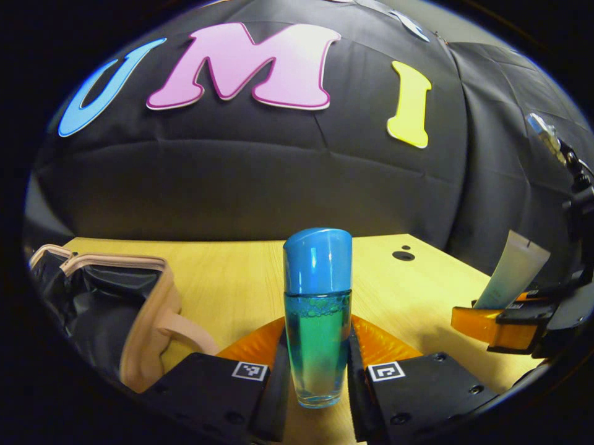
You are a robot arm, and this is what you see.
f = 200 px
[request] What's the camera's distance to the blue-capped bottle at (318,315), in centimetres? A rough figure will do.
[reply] approx. 9 centimetres
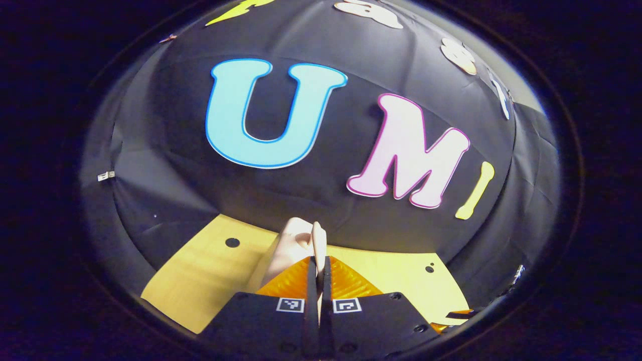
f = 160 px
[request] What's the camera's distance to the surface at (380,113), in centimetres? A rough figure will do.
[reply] approx. 34 centimetres
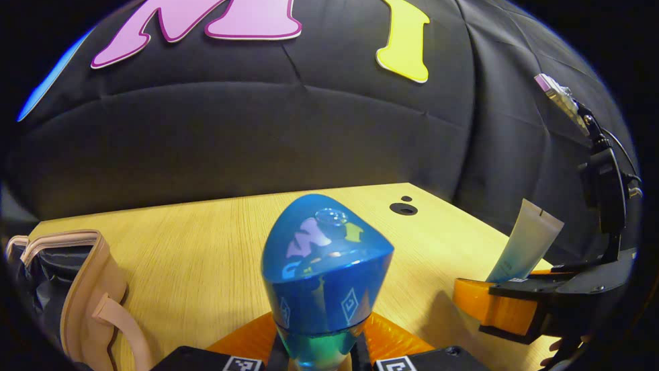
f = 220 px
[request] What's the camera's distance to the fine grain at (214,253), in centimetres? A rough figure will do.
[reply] approx. 23 centimetres
